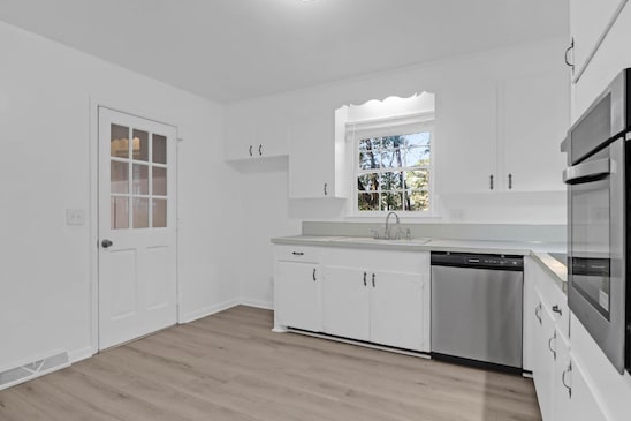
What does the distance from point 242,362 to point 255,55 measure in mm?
2561

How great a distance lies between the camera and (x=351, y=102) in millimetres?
3745

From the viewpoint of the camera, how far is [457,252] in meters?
2.84

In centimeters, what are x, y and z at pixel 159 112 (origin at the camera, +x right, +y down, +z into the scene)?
(-160, -100, 369)

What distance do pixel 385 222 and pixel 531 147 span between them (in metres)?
1.44

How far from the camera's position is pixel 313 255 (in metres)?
3.47

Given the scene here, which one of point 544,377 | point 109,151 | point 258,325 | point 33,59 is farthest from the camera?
point 258,325

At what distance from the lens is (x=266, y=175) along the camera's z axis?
4.57 metres

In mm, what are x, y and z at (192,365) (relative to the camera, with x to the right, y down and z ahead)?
(-963, 1210, 2820)

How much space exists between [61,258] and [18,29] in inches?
67.7

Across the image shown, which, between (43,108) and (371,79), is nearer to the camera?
(43,108)

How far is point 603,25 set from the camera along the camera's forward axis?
0.92 meters

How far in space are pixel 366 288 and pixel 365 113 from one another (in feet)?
6.13

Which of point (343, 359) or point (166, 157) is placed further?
point (166, 157)

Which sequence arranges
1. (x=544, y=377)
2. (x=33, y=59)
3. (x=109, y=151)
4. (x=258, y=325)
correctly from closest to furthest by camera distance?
(x=544, y=377) → (x=33, y=59) → (x=109, y=151) → (x=258, y=325)

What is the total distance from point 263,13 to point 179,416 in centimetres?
261

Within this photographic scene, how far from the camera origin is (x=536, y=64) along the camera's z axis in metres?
3.01

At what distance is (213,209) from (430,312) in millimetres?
2679

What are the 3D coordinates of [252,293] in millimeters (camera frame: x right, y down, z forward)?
(-804, 1059, 4625)

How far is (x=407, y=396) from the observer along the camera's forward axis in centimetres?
237

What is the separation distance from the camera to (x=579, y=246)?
108 cm

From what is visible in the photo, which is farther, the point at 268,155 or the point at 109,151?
the point at 268,155

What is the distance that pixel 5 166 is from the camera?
98.9 inches
